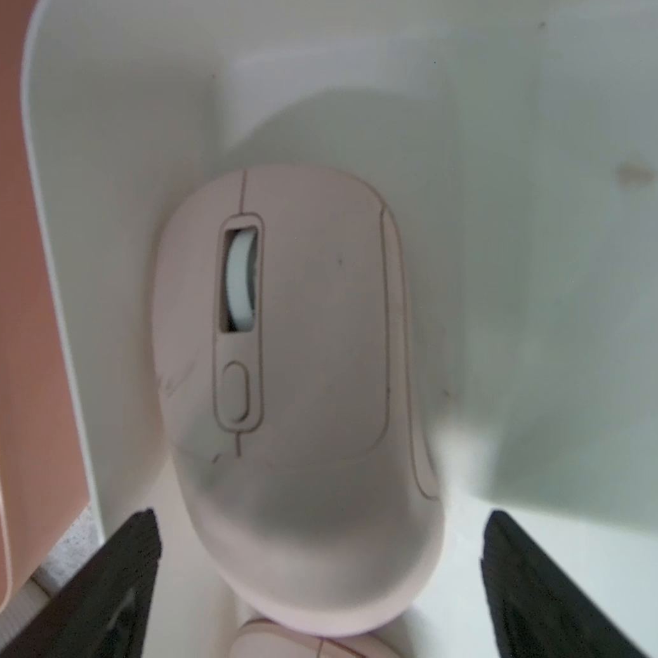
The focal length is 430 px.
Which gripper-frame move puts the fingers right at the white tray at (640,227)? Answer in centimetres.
6.2 centimeters to the right; 6.0 centimeters up; 1.5 centimeters forward.
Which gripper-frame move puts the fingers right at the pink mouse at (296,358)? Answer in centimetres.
0.4 centimeters to the left; 4.0 centimeters up; 0.4 centimeters forward.
